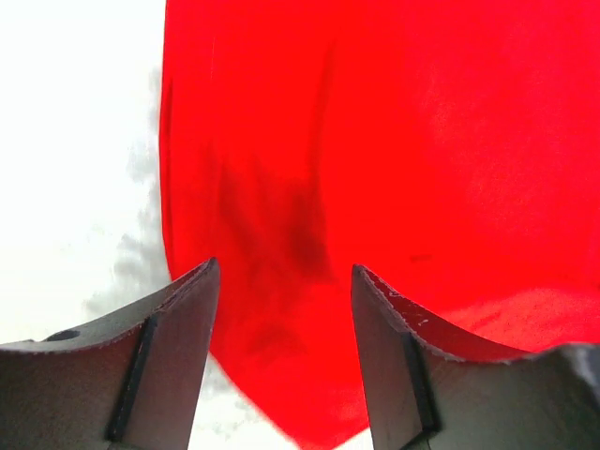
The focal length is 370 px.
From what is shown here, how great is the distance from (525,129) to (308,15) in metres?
0.151

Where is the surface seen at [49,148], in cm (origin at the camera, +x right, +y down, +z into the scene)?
(-10.3, -3.3, 15.0)

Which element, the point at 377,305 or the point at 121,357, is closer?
the point at 121,357

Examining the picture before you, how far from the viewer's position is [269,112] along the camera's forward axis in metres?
0.174

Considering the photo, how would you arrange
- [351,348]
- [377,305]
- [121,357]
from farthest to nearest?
[351,348], [377,305], [121,357]

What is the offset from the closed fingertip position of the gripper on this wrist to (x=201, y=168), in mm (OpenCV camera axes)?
(-40, -45, 23)

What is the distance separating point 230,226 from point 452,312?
15.6 cm

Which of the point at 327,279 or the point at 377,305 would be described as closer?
the point at 377,305

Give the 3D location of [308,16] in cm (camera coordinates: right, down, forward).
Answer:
(0.5, -9.3, 16.0)

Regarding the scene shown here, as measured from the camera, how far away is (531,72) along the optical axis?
209 mm

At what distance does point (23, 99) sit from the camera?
0.464 ft

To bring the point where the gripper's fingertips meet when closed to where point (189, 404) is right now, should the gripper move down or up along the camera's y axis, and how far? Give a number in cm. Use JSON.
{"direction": "down", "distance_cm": 3.7}

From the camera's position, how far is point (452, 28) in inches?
7.27

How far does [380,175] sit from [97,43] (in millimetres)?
145

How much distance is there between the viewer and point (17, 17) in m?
0.132

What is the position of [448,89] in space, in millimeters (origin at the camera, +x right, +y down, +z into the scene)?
(80, -74, 196)

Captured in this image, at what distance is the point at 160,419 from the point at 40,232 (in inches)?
4.57

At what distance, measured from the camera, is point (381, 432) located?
0.312 ft

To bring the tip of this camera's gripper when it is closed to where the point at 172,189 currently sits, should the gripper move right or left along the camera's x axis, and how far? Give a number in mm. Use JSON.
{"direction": "left", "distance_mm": 53}

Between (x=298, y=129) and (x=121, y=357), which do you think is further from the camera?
(x=298, y=129)

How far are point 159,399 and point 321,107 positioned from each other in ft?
0.472

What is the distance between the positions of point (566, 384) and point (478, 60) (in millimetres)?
206

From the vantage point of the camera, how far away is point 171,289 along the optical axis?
11.0 cm

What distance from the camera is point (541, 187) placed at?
0.239 meters

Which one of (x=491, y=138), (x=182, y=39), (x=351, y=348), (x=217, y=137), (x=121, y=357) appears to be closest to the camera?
(x=121, y=357)

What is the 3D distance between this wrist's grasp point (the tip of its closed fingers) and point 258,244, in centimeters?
5.2

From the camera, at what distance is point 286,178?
0.623ft
